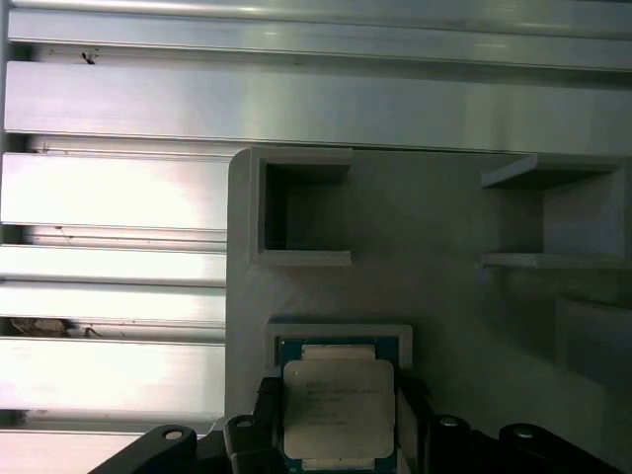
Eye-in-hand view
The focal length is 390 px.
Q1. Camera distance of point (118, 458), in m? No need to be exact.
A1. 0.09

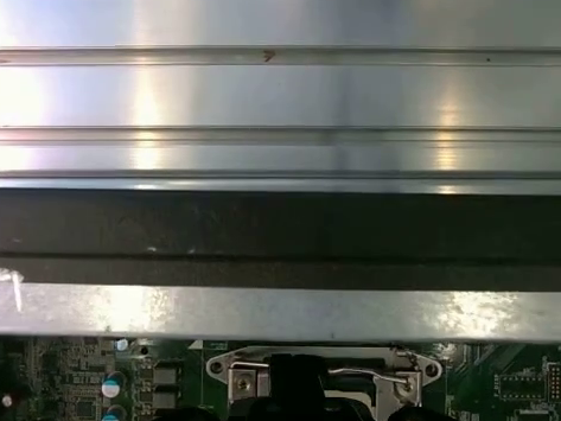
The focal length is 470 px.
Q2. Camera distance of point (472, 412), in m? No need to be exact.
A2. 0.21

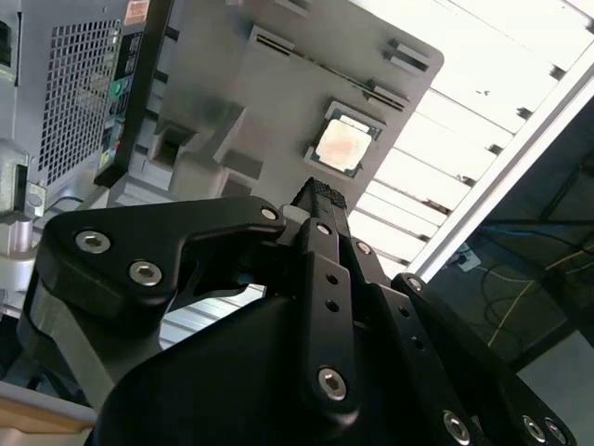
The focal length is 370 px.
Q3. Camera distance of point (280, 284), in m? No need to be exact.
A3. 0.12

